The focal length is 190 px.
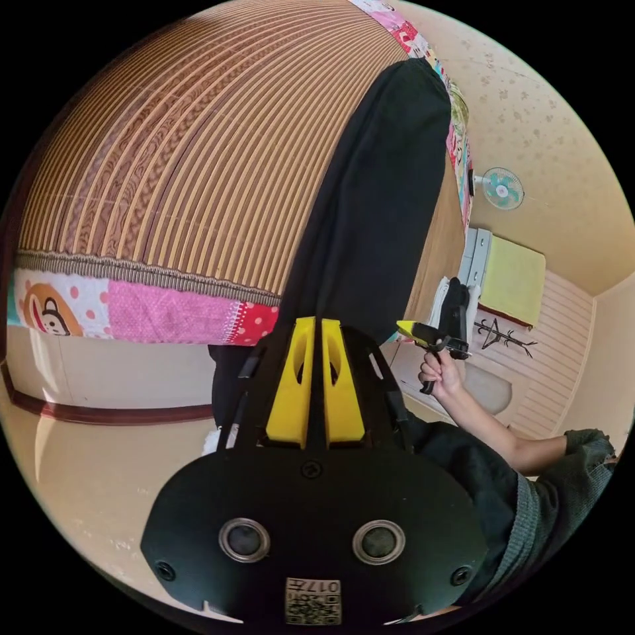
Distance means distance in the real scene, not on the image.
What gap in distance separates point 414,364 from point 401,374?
0.820ft

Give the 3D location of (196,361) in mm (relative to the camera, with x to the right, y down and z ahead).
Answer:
(-577, 173, 745)

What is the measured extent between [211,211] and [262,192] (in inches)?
1.86

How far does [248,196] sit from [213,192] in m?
0.031

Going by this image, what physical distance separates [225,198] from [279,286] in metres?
0.098

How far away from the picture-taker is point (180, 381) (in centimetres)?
71.0

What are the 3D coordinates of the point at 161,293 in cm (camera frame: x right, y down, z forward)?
(-12.4, -2.4, 11.2)

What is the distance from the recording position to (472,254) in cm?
157.3

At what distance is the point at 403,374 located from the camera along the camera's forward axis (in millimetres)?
2539

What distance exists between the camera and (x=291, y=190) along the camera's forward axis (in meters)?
0.151

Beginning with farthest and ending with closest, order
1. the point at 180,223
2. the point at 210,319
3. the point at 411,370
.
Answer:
the point at 411,370, the point at 210,319, the point at 180,223

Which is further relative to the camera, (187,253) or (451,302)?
(451,302)

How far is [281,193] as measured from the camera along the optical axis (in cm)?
14.6

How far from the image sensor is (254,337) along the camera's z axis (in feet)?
0.659

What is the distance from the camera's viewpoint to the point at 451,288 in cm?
73.2

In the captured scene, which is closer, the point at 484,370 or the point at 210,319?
the point at 210,319

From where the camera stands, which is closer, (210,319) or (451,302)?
(210,319)

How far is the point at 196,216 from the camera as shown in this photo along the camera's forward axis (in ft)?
0.355

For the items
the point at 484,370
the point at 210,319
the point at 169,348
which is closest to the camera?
the point at 210,319

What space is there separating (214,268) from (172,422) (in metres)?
0.992

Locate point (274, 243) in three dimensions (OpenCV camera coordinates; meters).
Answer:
(-0.044, -0.076, 0.163)

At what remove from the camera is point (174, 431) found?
634 millimetres

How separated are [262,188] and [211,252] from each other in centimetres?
7.2
